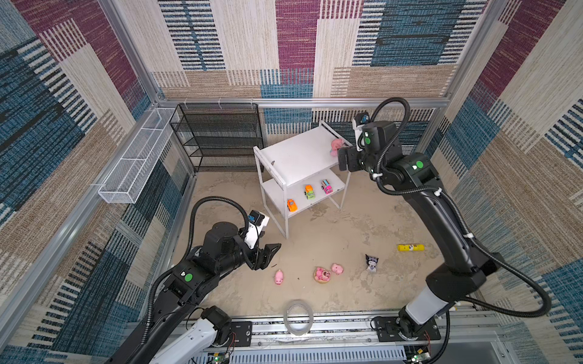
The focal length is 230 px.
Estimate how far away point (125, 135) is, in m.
0.786
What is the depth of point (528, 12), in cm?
64.5
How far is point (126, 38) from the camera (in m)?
0.758
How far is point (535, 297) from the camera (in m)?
0.645
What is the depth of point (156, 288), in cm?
45.0
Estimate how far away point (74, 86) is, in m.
0.602
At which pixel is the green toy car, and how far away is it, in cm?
(308, 192), 88.4 cm
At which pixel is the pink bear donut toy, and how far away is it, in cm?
(322, 275), 83.7 cm
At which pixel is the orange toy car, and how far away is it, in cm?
(292, 206), 84.5 cm
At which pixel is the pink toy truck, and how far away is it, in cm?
(327, 188), 89.9 cm
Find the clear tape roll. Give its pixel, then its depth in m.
(295, 332), 0.725 m
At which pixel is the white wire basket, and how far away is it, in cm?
(124, 182), 72.0 cm
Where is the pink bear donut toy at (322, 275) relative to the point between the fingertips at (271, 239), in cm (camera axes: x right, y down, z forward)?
16.9, 16.5, 14.9
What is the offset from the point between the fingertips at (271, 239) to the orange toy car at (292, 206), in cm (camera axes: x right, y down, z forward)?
6.1, -8.7, 15.7
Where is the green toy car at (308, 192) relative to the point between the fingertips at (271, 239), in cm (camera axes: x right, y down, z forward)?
12.4, -13.9, 19.6
